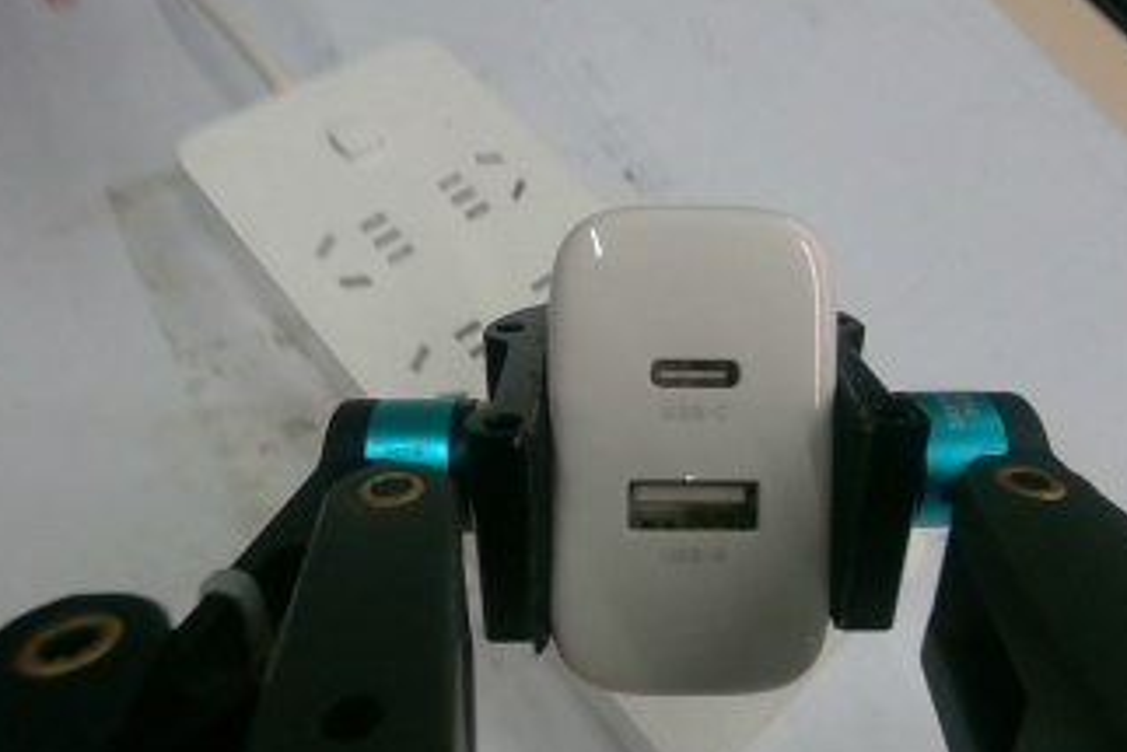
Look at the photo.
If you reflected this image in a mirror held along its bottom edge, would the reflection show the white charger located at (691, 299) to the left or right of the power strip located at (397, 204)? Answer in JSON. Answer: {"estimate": "right"}
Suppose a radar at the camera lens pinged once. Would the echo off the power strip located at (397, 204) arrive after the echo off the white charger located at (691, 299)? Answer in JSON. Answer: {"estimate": "yes"}
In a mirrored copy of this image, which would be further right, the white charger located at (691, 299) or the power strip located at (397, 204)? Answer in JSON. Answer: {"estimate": "the power strip"}
